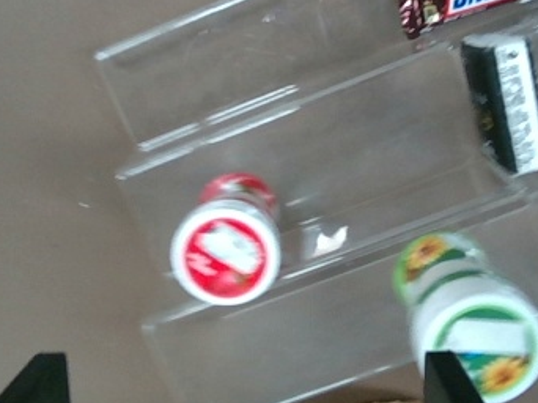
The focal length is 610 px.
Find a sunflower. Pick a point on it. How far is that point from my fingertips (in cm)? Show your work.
Where the fingertips would meet: pixel (249, 357), depth ≈ 15.5 cm
Sunflower: pixel (505, 372), depth ≈ 26.4 cm
Ahead = object depth − fingertip depth = 26.4 − 15.5 = 10.9 cm
Right of the fingertips ≈ 10.5 cm
Down from the fingertips ≈ 4.4 cm
Total distance = √(ahead² + right² + down²) = √(10.9² + 10.5² + 4.4²) = 15.8 cm
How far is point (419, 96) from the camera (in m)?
0.468
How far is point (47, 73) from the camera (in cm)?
46.9
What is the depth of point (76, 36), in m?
0.464
